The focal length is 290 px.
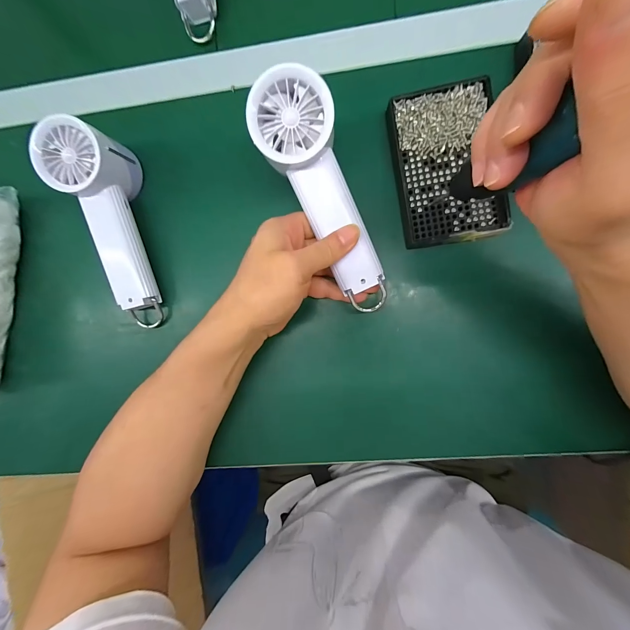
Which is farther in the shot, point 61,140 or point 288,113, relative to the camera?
point 61,140

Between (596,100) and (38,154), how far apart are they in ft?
1.229

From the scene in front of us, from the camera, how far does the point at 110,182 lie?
0.272 m

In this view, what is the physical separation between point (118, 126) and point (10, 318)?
24.5 cm

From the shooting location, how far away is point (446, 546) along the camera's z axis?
10.21 inches

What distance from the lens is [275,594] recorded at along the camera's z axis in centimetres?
24.5

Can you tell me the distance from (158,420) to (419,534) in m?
0.262

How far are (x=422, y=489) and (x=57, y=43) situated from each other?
1132 millimetres

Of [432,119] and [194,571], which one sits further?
[194,571]

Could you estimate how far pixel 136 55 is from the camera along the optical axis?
83.5 centimetres

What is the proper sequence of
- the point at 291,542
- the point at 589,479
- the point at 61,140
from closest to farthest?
1. the point at 61,140
2. the point at 291,542
3. the point at 589,479

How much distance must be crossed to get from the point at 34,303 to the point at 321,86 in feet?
1.309

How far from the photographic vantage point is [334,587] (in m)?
0.247

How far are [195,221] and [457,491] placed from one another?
0.433 metres

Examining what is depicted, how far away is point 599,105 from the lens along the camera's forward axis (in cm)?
9.2

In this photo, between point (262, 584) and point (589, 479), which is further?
point (589, 479)

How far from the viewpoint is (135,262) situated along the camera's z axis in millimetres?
282

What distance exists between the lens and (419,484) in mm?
344

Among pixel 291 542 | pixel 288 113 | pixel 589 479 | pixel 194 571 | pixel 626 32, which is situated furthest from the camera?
pixel 589 479

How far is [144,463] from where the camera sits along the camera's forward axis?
24.3 cm

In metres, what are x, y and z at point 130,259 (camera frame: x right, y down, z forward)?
(-0.179, -0.054, 0.280)

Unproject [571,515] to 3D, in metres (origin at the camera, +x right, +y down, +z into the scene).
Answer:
(0.661, 0.515, 0.743)

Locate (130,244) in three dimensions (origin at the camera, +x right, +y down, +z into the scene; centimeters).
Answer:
(-18.0, -6.8, 28.1)
